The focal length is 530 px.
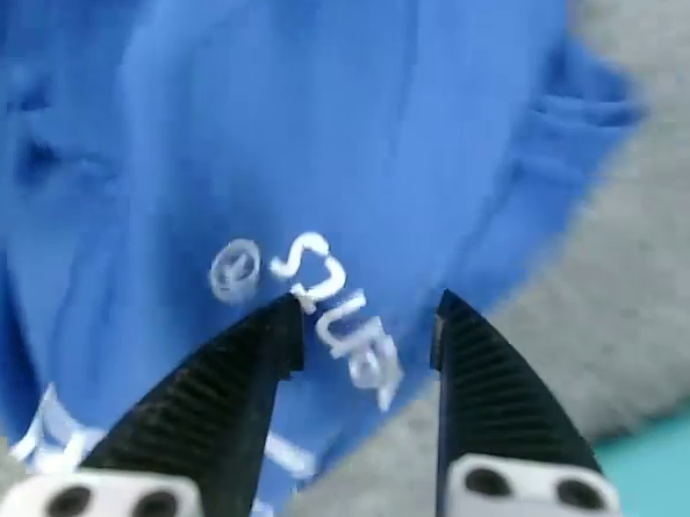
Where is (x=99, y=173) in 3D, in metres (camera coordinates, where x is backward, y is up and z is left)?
(-0.153, 0.025, 0.072)

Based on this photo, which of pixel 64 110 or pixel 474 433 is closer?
pixel 474 433

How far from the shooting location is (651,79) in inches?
5.59

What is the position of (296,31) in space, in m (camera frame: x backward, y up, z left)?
(-0.130, 0.056, 0.012)

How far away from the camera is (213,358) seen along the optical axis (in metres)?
0.11

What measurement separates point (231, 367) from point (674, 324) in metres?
0.15

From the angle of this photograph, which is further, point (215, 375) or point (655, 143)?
point (655, 143)

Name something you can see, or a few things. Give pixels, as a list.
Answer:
- blue shirt (260, 123)

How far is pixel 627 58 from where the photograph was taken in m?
0.14

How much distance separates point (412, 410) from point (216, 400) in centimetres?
11.5

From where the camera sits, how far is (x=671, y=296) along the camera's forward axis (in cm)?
17.2

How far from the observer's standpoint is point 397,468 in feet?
0.70

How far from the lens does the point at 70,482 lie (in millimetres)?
75

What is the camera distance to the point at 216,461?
0.09m

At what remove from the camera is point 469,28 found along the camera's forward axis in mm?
129

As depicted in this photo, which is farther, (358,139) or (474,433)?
(358,139)

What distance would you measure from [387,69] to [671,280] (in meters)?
0.11

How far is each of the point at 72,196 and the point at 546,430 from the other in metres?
0.14
